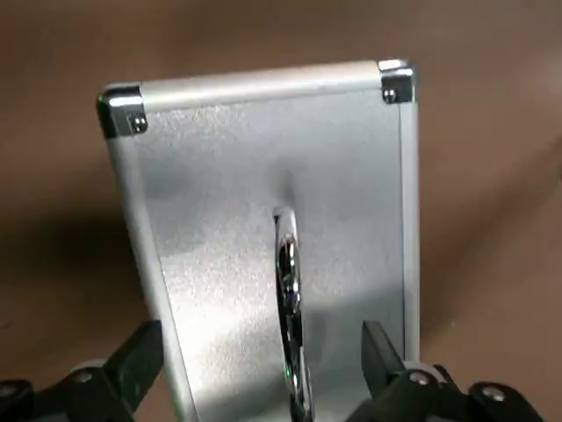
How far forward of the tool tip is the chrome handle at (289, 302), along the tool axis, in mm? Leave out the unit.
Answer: 7
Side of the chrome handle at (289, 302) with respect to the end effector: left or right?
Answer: right
